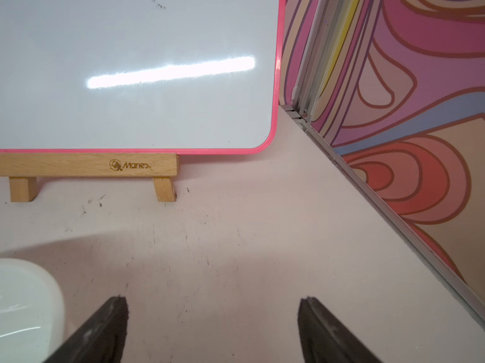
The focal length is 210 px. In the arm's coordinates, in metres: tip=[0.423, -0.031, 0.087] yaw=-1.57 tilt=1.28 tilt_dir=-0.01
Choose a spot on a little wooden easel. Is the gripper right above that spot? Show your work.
Little wooden easel: pixel (69, 166)
Where the gripper would land: (214, 354)
Gap right in the picture ≈ -0.137 m
Gap up in the picture ≈ 0.118 m
Picture right, in the arm's axes = (cos(yaw), sin(yaw)) = (cos(-1.57), sin(-1.57)) = (0.001, -1.000)
Picture up, in the arm's axes = (-sin(yaw), cos(yaw)) = (1.000, 0.001)
Move = gap right * picture right + gap up * picture up = -0.137 * (0.001, -1.000) + 0.118 * (1.000, 0.001) = (0.118, 0.137) m
Goal = tip + move = (0.423, -0.031) + (0.118, 0.137) = (0.541, 0.106) m
Length of the move = sqrt(0.118^2 + 0.137^2) = 0.181 m
Lined up (within 0.02 m)? 0.181 >= 0.02, so no
